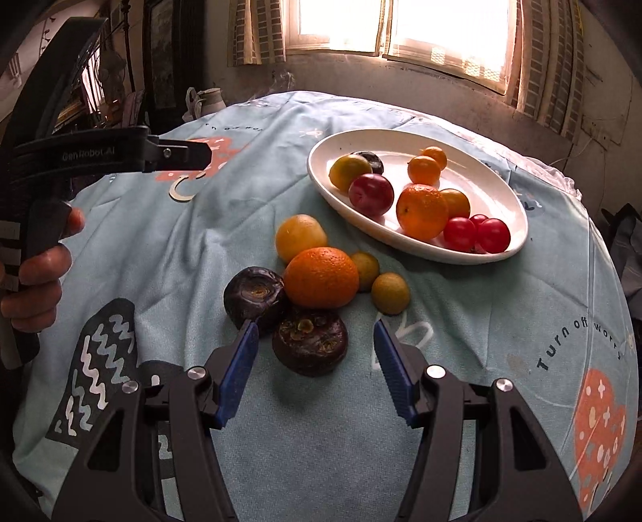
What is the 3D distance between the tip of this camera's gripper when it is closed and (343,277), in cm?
3.1

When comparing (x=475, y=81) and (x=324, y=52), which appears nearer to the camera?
(x=475, y=81)

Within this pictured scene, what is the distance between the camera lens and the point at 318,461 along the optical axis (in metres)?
0.098

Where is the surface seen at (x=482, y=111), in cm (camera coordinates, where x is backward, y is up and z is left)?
(-69.7, 61.2, -66.9)

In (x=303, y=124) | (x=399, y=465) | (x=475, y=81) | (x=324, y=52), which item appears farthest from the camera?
(x=324, y=52)

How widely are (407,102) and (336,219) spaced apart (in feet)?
3.178

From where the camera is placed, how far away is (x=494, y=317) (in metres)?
0.149

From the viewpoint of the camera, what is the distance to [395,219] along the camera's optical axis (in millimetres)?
215

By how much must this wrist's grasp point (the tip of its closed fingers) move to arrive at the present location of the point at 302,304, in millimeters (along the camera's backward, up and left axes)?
(-11, 12, 10)

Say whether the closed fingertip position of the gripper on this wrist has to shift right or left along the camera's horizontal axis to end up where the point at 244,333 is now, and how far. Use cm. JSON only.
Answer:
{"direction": "left", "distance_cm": 3.3}

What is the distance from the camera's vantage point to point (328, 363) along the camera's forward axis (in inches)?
4.77

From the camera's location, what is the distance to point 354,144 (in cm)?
30.4

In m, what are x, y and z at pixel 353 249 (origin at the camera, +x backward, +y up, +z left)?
(-0.196, 0.010, -0.029)

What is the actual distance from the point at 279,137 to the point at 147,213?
0.700 feet

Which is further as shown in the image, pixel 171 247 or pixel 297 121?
pixel 297 121

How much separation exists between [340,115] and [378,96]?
637 mm

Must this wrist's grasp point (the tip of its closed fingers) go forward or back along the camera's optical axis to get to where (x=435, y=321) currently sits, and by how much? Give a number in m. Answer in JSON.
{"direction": "forward", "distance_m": 0.021}

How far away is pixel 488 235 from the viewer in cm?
16.4

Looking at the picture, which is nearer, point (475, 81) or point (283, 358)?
point (283, 358)

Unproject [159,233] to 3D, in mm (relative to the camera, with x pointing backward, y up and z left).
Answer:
(-203, 28, 153)

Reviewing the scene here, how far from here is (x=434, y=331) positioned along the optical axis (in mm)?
142

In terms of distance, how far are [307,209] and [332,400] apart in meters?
0.167

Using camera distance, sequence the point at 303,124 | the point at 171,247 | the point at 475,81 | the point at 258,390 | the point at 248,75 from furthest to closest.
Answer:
the point at 248,75
the point at 475,81
the point at 303,124
the point at 171,247
the point at 258,390

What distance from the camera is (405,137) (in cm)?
31.2

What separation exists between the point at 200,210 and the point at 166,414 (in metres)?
0.192

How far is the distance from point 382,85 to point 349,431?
3.778 ft

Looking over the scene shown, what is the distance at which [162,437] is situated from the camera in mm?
94
